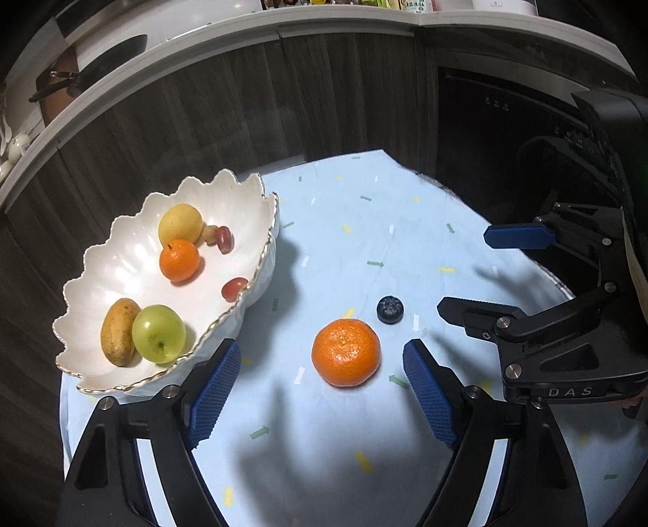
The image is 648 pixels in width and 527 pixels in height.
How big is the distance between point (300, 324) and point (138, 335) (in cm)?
13.3

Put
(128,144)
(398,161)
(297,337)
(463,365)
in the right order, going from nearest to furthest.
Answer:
1. (463,365)
2. (297,337)
3. (128,144)
4. (398,161)

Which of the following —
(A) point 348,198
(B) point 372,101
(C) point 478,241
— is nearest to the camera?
(C) point 478,241

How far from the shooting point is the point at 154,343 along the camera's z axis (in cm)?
15.4

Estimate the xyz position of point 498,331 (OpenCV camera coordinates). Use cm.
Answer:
(8.0, 2.5, 8.9)

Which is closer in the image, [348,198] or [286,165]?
[348,198]

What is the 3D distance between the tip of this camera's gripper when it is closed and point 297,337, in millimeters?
64

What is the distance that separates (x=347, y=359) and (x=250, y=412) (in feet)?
0.27

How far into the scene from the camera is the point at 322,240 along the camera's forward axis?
0.26 m

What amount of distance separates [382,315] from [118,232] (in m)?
0.34

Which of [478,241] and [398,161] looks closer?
[478,241]

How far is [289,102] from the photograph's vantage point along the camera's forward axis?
0.47m

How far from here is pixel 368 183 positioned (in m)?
0.32

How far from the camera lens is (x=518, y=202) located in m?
0.43

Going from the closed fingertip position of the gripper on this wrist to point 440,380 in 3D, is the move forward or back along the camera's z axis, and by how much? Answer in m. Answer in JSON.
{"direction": "back", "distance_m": 0.051}

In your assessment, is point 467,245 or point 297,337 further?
point 467,245

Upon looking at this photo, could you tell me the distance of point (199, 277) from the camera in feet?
0.81

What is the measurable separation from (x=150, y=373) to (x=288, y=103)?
56.8 centimetres

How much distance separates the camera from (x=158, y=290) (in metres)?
0.24

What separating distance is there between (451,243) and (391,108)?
523mm

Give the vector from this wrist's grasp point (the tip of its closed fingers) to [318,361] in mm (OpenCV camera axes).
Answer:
(-2, 18, 17)

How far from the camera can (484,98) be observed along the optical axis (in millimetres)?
366

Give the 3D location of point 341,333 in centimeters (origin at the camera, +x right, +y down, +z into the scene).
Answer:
(1.2, 3.6, 15.0)

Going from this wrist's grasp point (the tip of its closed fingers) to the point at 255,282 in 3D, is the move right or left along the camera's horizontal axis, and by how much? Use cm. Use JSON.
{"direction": "left", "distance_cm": 4.3}

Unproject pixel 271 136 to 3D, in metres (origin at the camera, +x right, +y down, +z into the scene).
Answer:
(-0.117, -0.327, 0.513)

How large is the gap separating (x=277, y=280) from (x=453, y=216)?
20.2cm

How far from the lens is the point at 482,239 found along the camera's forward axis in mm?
216
